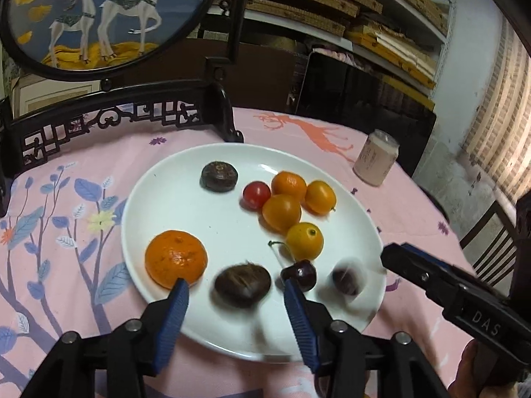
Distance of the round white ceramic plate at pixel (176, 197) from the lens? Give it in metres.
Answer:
0.230 m.
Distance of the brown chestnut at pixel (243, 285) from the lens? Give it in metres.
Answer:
0.154 m.
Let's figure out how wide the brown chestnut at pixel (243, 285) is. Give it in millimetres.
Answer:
35 mm.
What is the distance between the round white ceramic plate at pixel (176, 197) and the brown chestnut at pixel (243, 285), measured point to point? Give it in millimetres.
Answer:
123 mm.
